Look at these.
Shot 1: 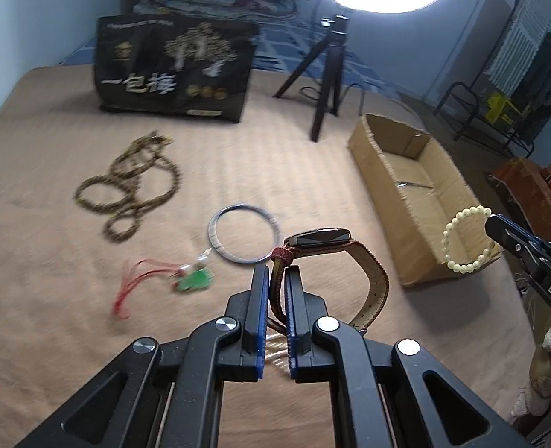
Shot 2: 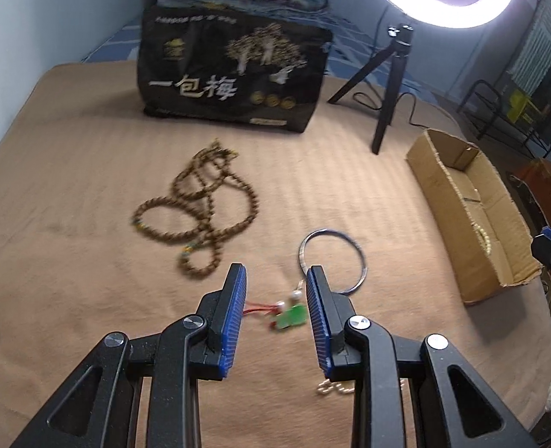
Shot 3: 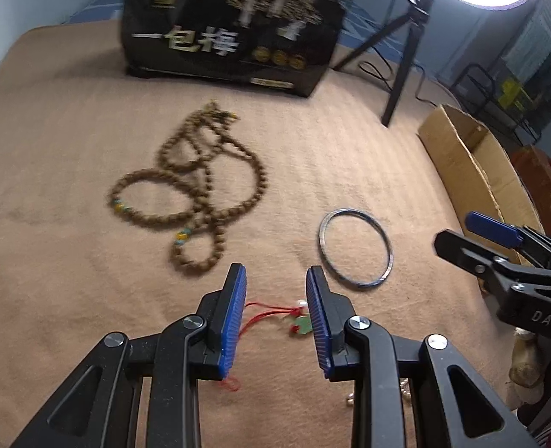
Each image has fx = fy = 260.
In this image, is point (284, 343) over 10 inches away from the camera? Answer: no
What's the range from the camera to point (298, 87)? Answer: Depth: 10.8 inches.
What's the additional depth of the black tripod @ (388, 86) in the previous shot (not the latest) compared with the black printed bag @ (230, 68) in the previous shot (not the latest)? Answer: About 1.9 inches.
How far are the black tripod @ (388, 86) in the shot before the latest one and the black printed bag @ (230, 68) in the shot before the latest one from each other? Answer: About 8.9 inches, straight-line.
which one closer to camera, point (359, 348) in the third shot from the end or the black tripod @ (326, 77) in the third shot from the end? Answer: Point (359, 348) in the third shot from the end, it seems.
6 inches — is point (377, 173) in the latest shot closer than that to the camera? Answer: no
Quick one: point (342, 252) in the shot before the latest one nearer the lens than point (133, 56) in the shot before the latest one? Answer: yes
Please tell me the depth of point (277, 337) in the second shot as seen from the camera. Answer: Point (277, 337) in the second shot sits about 7.9 inches away.
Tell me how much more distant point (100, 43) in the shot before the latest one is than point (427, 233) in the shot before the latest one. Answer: 6.4 inches farther.
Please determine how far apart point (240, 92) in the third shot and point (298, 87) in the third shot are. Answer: The distance is about 2.7 inches.
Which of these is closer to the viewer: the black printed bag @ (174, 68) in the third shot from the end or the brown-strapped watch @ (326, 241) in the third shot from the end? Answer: The brown-strapped watch, by the look of it.
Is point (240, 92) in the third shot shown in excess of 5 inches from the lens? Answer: yes
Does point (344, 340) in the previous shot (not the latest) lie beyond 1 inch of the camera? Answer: yes
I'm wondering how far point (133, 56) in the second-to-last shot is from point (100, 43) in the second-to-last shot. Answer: Best guess: 8.3 inches.
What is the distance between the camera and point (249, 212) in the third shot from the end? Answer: About 10.9 inches from the camera.
